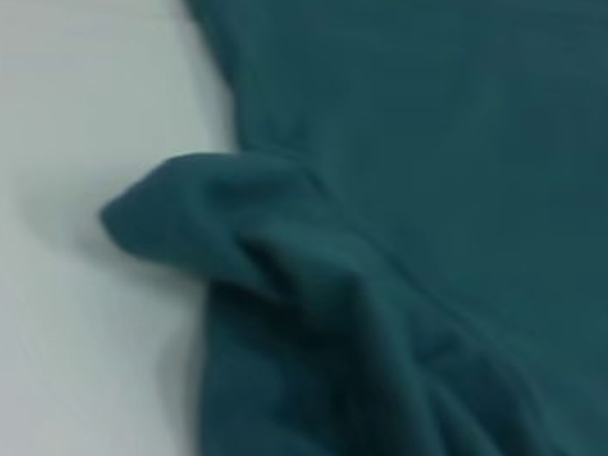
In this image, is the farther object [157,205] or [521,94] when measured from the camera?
[521,94]

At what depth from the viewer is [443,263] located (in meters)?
0.328

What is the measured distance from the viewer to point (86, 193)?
28.9 centimetres

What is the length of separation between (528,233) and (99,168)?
0.148 meters

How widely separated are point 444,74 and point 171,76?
119mm

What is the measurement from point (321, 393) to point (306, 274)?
0.106 ft

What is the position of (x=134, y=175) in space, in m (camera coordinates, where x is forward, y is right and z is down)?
(0.302, -0.050, -0.016)

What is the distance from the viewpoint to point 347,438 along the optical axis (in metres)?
0.264

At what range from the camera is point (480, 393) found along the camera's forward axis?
28.7 cm

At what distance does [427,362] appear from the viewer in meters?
0.290

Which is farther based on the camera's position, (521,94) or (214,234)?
(521,94)

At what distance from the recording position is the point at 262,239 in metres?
0.285

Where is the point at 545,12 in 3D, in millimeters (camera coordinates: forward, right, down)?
(481, 107, -96)

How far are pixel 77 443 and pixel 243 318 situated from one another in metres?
0.061

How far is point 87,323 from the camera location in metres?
0.259

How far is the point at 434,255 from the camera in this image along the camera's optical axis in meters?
0.330

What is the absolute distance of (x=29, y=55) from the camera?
1.052ft

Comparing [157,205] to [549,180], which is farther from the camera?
[549,180]

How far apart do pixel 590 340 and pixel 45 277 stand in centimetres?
16.9

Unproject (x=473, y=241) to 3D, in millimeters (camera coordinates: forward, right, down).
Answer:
(343, 55, 5)

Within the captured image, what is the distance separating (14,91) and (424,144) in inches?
5.69
